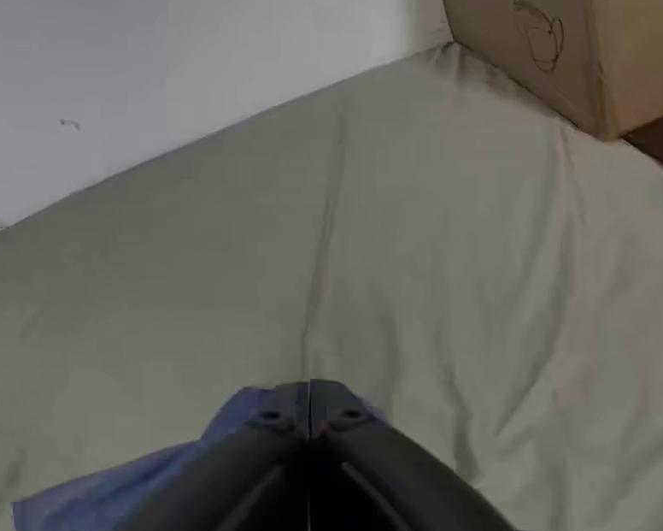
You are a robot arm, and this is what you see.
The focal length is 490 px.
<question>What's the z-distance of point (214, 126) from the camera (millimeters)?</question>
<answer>1087 millimeters.</answer>
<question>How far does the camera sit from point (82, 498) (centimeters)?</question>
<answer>40.6 centimeters.</answer>
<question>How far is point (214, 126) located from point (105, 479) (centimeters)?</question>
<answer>85.9 centimeters.</answer>
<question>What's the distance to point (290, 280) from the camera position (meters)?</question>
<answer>0.573 meters.</answer>
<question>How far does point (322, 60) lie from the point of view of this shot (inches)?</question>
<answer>40.5 inches.</answer>
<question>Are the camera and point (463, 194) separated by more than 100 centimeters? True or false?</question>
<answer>False.</answer>
